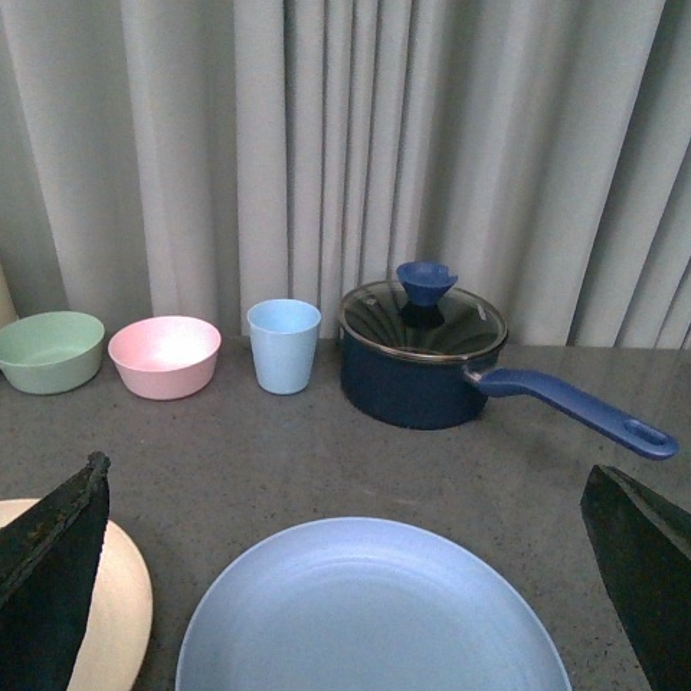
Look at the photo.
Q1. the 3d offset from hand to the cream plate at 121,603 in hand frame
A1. Left by 118 mm, down by 250 mm and forward by 157 mm

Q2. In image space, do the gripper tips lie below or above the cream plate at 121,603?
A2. Above

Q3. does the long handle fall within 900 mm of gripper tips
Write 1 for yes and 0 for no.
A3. 1

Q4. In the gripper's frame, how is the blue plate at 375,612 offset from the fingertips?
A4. Right by 46 mm, down by 272 mm and forward by 167 mm

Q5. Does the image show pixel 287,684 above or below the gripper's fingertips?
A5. Below

